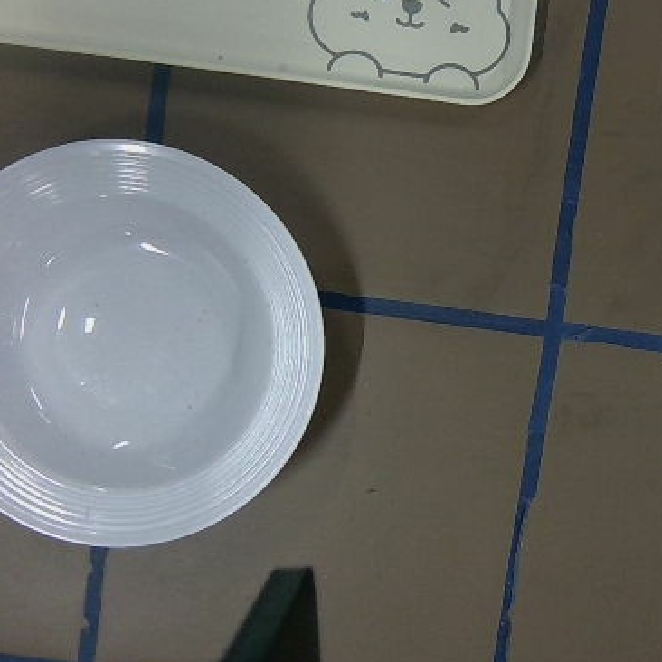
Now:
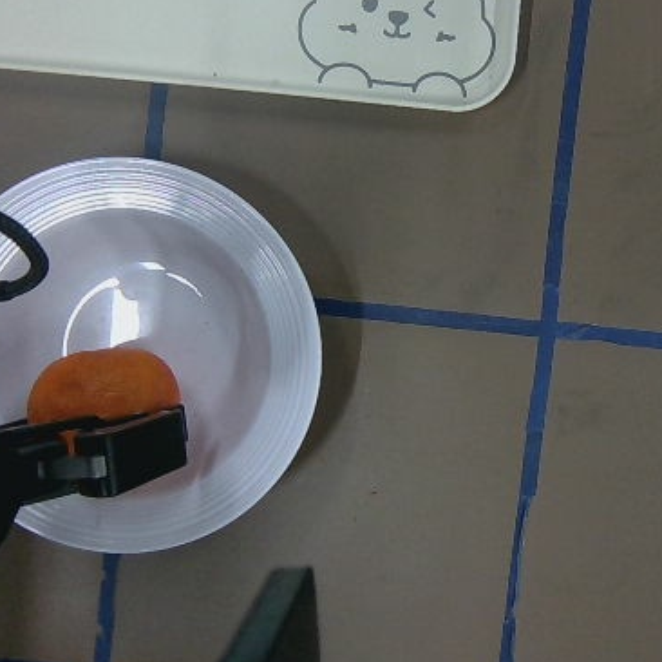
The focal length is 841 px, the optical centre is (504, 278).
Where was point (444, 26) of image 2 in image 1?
[458, 16]
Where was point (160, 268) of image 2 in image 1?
[156, 255]
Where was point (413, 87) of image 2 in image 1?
[425, 78]
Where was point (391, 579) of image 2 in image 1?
[386, 579]
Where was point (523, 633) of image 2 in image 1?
[518, 636]
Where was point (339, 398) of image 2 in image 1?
[338, 394]
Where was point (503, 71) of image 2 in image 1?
[518, 65]
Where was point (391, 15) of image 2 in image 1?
[405, 3]
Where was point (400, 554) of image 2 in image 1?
[396, 553]
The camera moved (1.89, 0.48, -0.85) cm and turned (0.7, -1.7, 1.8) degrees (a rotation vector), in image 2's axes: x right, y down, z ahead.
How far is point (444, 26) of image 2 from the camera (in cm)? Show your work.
In image 1: (458, 16)
Lens distortion: small
With the camera's turn undone = (458, 16) rotated by (-0.7, 1.7, -1.8) degrees = (475, 29)
Parallax in x = 475 - 444 = 31 px
Pixels from centre = 475 - 504 = -29 px
Depth = (focal length * move right - pixels from centre * move ahead) / parallax = (841 * 1.89 - (-29) * (-0.85)) / 31 = (1589.49 - 24.65) / 31 = 1564.84 / 31 = 50.5 cm
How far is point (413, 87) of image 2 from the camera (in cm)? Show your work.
In image 1: (425, 78)
Lens distortion: small
With the camera's turn undone = (425, 78) rotated by (-0.7, 1.7, -1.8) degrees = (444, 91)
Parallax in x = 444 - 413 = 31 px
Pixels from centre = 444 - 504 = -60 px
Depth = (focal length * move right - pixels from centre * move ahead) / parallax = (841 * 1.89 - (-60) * (-0.85)) / 31 = (1589.49 - 51) / 31 = 1538.49 / 31 = 49.6 cm
